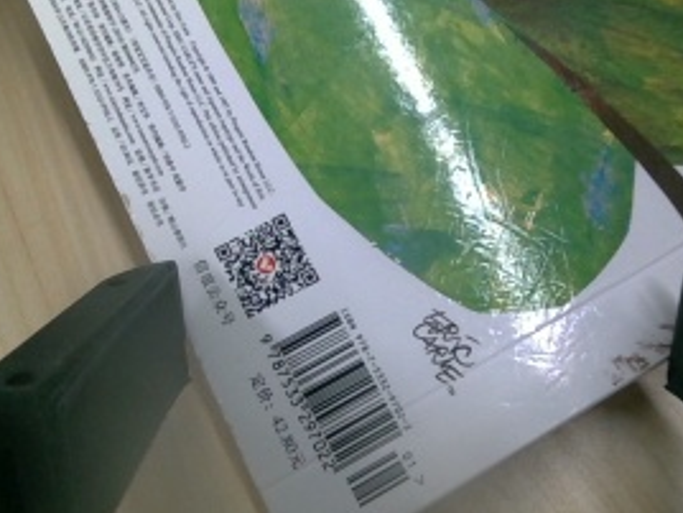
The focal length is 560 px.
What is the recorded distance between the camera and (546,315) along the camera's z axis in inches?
3.87

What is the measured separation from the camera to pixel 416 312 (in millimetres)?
111

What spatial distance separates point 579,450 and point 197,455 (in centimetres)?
7.7

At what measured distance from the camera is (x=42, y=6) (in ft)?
0.456

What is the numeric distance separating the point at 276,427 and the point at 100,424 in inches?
1.92

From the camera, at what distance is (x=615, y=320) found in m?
0.095

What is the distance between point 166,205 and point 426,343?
0.065m

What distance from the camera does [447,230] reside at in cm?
11.8

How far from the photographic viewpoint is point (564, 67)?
12.8cm

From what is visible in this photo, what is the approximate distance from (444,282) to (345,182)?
0.102ft

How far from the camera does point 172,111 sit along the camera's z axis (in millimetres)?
130

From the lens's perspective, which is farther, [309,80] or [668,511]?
[309,80]

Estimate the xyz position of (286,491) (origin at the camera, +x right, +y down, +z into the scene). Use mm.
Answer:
(-10, 45, 106)

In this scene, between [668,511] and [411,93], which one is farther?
[411,93]

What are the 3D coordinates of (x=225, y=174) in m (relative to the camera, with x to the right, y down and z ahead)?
(-0.026, -0.018, 0.126)

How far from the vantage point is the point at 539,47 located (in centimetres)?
12.9

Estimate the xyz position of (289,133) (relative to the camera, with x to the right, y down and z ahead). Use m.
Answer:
(-0.012, -0.028, 0.127)

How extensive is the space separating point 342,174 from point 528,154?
4.2 cm

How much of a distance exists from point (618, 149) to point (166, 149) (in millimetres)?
102

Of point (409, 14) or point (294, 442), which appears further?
point (409, 14)

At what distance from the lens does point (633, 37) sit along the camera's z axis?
0.128 meters
